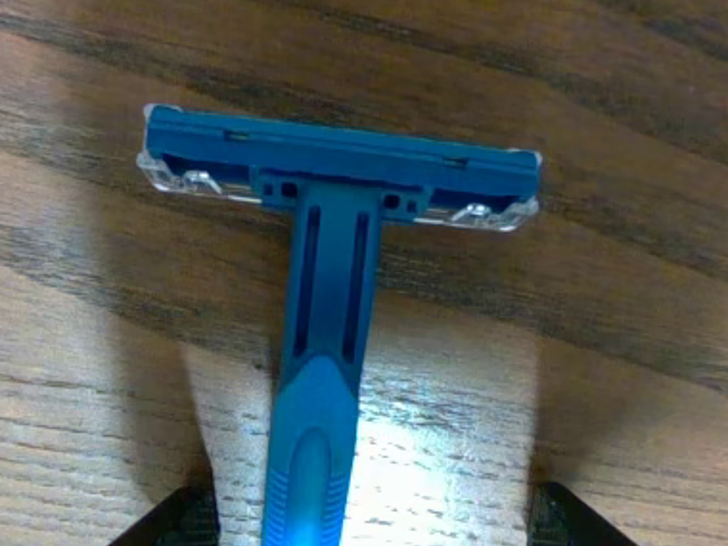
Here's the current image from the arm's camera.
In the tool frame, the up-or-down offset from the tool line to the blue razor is 5.5 centimeters up.
